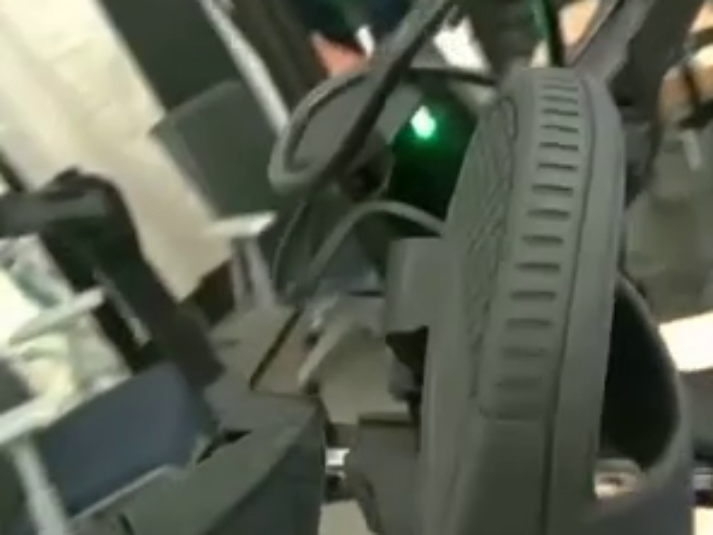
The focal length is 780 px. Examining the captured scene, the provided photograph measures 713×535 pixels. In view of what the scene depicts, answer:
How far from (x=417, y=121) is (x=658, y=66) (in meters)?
0.132

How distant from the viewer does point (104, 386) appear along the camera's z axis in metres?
1.996

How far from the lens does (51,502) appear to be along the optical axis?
1760mm

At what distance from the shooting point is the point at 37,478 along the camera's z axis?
1.753m

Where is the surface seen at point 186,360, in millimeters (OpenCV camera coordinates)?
(-146, 84, 735)

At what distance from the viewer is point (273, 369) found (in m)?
0.284

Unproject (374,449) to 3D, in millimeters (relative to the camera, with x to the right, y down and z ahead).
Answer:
(6, 54, 236)

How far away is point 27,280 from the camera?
1.957 metres

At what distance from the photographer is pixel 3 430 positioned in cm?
173.8

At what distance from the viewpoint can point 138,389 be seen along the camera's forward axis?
1.894 m

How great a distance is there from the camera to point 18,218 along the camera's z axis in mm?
681

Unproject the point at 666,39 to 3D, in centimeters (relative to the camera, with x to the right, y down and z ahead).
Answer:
(13.8, -10.2, 33.6)

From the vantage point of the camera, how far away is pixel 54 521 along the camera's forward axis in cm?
175.4
